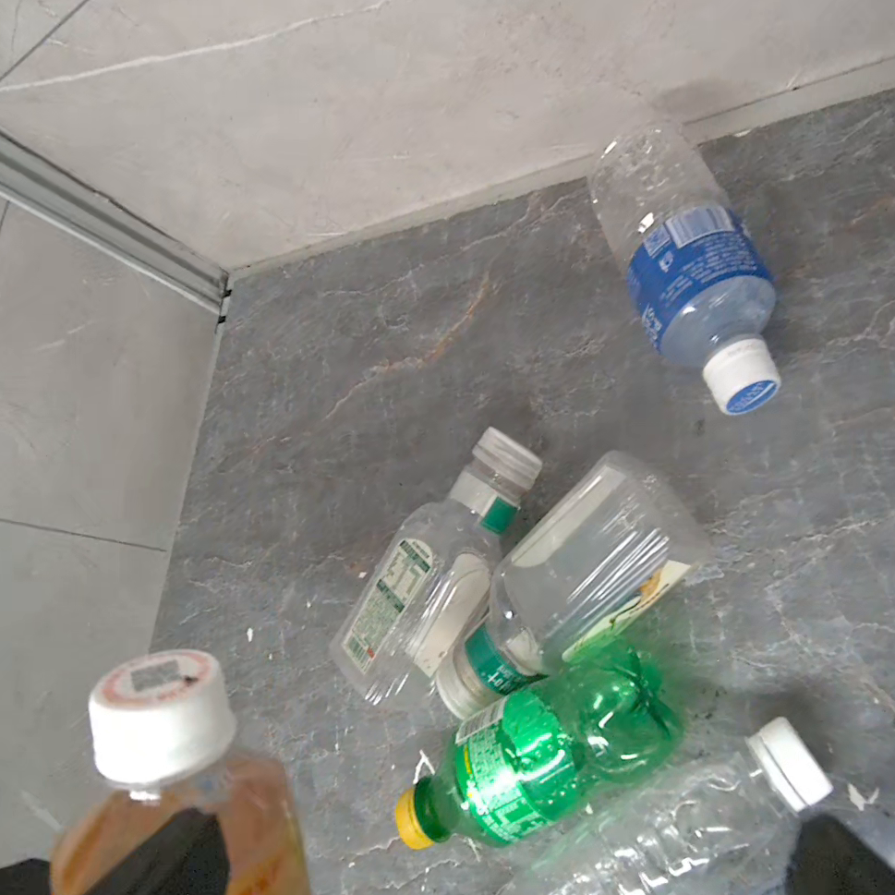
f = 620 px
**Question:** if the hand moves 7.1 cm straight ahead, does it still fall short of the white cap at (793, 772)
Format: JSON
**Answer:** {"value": true}

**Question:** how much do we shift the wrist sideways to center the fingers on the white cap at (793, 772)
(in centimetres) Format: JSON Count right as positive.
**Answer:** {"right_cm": 12.1}

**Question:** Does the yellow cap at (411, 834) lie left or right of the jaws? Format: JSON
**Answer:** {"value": "left"}

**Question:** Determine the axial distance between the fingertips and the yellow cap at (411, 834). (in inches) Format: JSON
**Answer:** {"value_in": 6.2}

